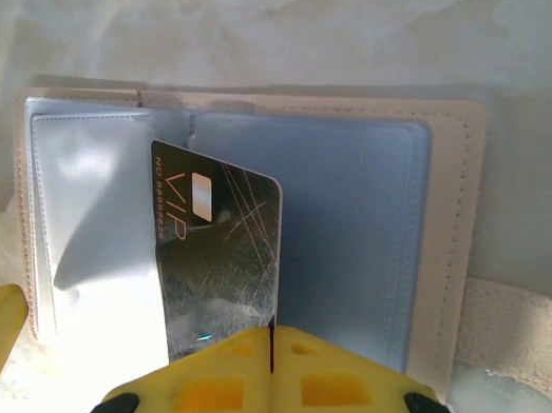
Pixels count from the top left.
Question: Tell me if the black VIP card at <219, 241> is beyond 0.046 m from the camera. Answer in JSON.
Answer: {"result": true}

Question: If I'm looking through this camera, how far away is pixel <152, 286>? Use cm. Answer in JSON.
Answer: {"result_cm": 14.4}

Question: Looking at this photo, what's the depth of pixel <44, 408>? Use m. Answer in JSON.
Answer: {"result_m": 0.187}

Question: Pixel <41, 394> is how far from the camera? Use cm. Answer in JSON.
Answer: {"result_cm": 18.6}

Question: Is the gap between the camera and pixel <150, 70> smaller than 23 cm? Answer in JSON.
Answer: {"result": true}

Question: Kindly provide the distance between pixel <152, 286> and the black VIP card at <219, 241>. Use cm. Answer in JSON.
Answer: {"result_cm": 4.8}

